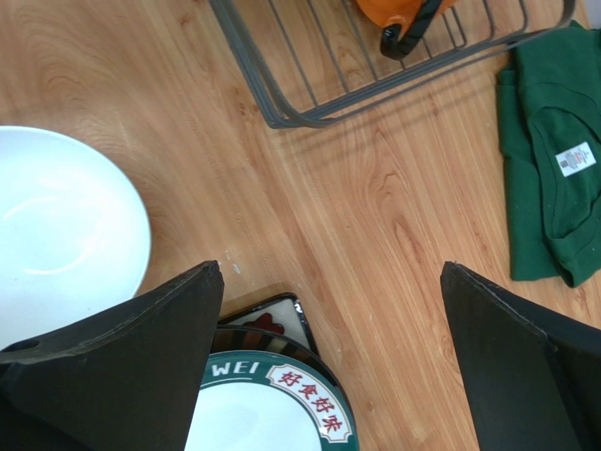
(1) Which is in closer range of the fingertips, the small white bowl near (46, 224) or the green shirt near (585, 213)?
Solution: The small white bowl
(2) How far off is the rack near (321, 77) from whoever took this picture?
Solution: 13.3 inches
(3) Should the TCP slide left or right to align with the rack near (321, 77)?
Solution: Left
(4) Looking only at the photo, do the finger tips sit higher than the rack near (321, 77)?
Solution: No
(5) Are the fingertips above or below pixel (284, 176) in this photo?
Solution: Below
